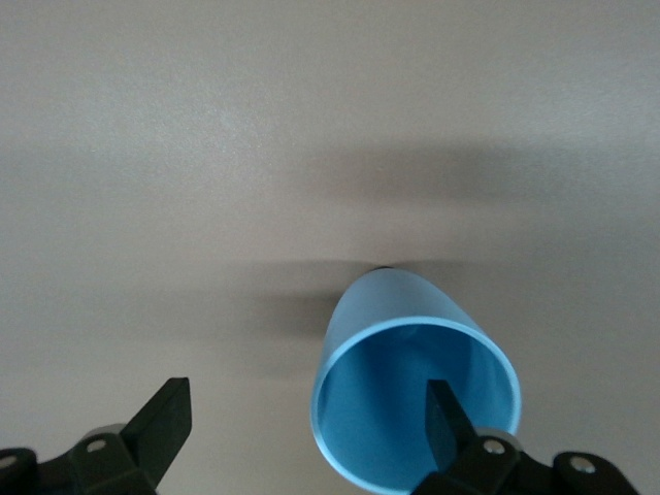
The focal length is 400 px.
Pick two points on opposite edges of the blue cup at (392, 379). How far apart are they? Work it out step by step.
Actual size ≈ 7.0 cm
Edge pixels: (311, 426), (481, 329)
Size in pixels = √((481 − 311)² + (426 − 329)²) = 196 px
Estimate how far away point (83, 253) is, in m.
0.239
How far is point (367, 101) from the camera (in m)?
0.215
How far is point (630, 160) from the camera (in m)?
0.221
